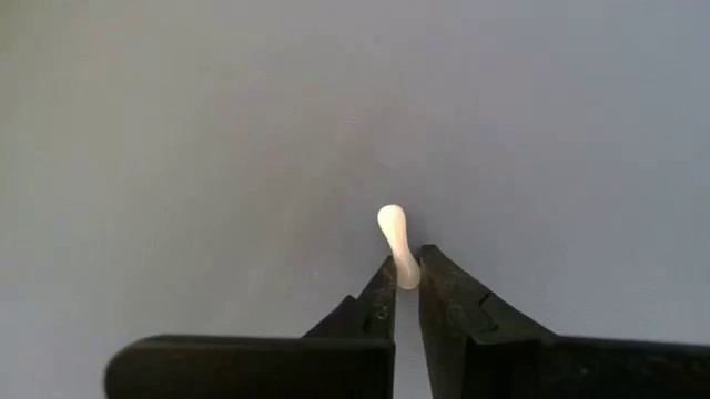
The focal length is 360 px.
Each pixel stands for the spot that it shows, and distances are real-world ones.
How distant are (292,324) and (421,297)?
3.8cm

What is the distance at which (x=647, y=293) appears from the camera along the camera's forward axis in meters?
0.100

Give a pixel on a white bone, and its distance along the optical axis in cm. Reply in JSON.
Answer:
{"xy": [396, 244], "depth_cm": 9.9}

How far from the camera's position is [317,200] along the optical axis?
0.100 metres

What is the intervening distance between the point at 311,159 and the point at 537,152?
2.50 inches

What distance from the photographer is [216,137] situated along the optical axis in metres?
0.100

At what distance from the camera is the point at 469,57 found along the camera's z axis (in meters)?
0.100

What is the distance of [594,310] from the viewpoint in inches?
3.94

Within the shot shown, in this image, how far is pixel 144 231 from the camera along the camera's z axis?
100mm

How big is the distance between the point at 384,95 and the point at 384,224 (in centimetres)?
3.6

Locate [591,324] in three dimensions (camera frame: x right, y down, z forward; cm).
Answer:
(6.6, 3.4, 10.0)

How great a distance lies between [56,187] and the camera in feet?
0.328

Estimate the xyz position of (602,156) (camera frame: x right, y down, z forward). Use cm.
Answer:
(6.9, -1.3, 10.0)

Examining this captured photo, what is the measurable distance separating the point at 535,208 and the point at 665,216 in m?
0.037

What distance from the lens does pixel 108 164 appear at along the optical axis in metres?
0.100
